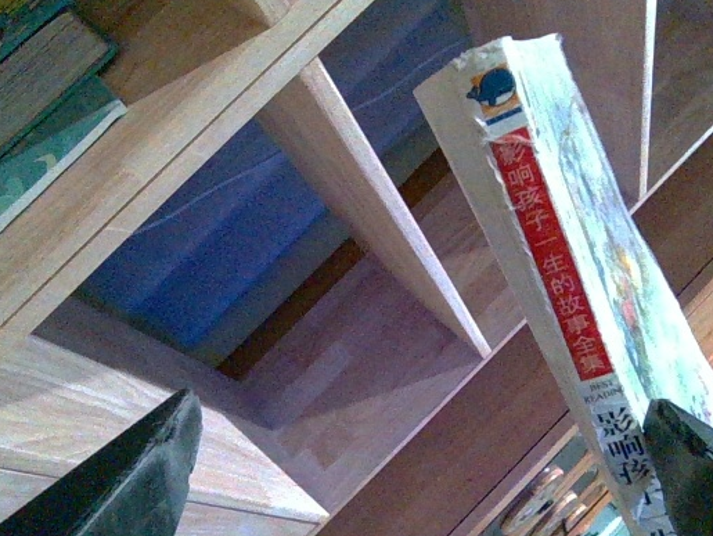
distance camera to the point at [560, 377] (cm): 11.0
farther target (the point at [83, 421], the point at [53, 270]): point at [83, 421]
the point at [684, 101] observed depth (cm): 94.4
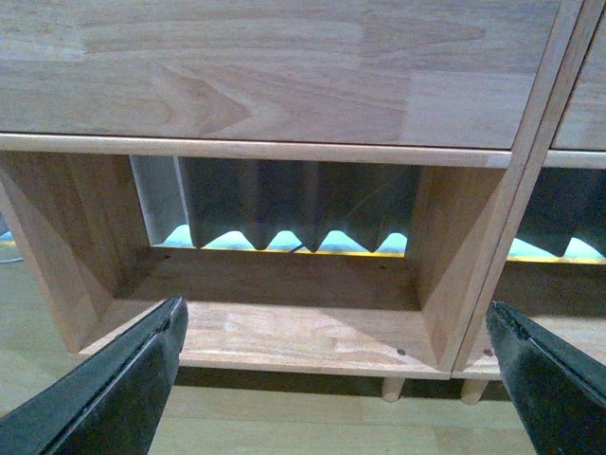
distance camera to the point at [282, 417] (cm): 65.1
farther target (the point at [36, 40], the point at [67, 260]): point at [67, 260]
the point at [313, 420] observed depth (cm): 64.9
